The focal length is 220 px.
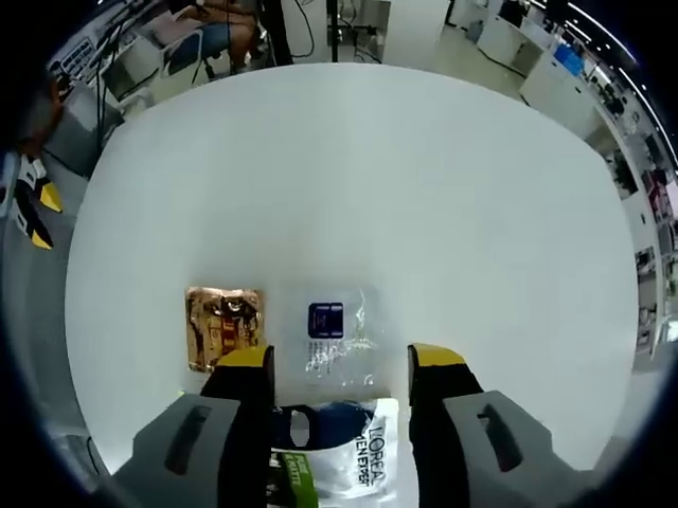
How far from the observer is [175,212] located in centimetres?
15.5

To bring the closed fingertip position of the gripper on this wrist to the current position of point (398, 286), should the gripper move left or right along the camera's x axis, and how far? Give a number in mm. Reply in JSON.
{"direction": "right", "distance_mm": 27}

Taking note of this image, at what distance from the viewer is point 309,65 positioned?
0.692ft

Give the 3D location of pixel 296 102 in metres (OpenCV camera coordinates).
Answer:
(-0.045, -0.149, 0.189)

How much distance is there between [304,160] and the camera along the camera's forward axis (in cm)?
16.8

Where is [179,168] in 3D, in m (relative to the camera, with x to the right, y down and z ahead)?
(-0.158, -0.079, 0.167)

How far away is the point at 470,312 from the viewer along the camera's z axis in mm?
138

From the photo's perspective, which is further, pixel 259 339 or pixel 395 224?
pixel 395 224

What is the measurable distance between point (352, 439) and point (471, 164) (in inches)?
9.65

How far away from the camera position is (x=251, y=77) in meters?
0.205

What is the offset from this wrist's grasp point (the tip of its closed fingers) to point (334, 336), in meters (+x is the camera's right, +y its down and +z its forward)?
(-0.015, -0.001, 0.006)

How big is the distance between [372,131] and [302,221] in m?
0.104

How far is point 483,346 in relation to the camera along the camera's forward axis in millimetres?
131

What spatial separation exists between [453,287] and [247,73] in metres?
0.337

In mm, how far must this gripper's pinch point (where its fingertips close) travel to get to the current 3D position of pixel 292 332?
42

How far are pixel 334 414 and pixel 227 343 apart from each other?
0.279 feet

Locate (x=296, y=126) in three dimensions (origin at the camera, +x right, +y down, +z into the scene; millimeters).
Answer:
(-40, -111, 178)

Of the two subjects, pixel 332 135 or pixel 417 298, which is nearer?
pixel 417 298

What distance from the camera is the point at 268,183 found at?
0.530ft

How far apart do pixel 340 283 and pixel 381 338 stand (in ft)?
0.148

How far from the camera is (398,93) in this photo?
0.645ft

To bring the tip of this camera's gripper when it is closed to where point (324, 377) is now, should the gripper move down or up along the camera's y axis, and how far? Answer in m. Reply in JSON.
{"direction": "down", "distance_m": 0.026}

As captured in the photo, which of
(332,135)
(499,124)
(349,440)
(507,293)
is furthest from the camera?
(499,124)

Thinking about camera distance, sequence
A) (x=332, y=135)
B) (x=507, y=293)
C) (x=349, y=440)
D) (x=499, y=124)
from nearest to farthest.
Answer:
(x=349, y=440) < (x=507, y=293) < (x=332, y=135) < (x=499, y=124)

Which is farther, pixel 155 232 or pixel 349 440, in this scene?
pixel 155 232

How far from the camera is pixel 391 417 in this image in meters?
0.117

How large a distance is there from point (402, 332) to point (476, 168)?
0.526 feet
